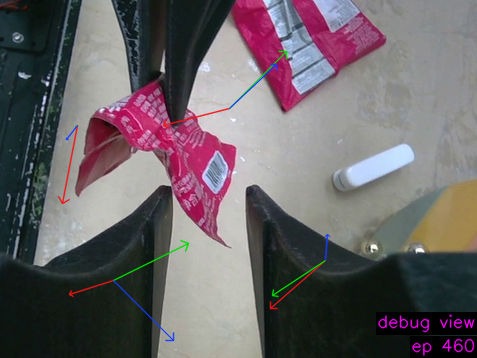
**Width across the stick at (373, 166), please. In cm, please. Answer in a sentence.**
That'd be about 2.9 cm.

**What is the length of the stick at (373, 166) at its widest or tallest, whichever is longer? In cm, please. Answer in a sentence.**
I'd guess 11.1 cm.

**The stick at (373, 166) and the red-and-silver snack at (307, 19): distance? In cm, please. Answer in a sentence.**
They're about 21.5 cm apart.

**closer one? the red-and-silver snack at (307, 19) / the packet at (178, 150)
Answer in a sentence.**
It's the packet.

